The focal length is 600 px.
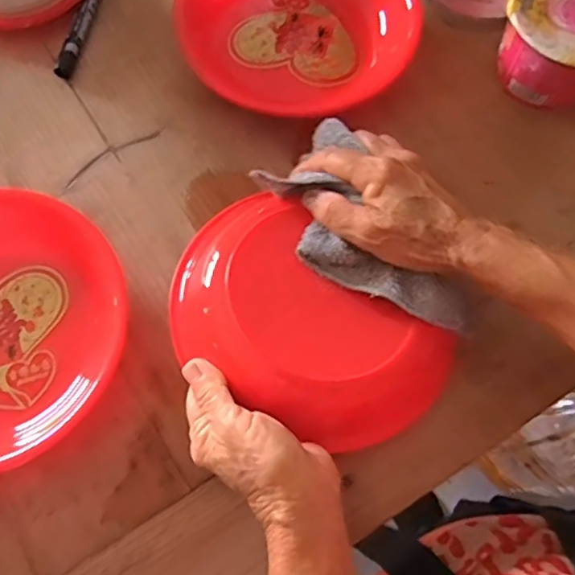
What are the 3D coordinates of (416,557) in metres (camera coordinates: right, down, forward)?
(0.087, 0.182, 0.419)

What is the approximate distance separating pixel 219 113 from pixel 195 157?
1.65 inches

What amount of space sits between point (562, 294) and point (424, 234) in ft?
0.269

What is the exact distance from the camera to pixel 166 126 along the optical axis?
0.475 meters

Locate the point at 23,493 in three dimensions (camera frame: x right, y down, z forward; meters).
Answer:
(-0.171, 0.133, 0.386)

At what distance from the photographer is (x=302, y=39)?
49.7 cm

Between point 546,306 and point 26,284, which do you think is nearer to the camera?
point 546,306

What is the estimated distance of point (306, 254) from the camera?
386 mm

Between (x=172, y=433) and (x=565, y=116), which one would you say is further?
(x=565, y=116)

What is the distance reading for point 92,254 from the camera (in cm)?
42.1

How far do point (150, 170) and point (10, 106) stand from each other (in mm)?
137

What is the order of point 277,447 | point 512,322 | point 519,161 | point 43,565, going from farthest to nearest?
1. point 519,161
2. point 512,322
3. point 43,565
4. point 277,447

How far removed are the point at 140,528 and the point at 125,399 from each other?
0.271 feet

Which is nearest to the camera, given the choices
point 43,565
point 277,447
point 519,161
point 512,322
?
point 277,447

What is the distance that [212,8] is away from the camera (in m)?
0.476

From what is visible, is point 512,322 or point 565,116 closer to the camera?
point 512,322

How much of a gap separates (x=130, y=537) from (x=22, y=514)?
0.072m

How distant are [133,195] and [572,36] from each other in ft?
1.103

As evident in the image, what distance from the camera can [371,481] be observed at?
0.401 m

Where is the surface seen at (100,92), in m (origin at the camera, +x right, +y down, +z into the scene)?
(-0.154, -0.160, 0.484)

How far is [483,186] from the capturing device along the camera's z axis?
0.470 metres

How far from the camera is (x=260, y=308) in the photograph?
14.84 inches

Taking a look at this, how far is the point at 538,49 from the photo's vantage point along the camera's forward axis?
1.407 feet
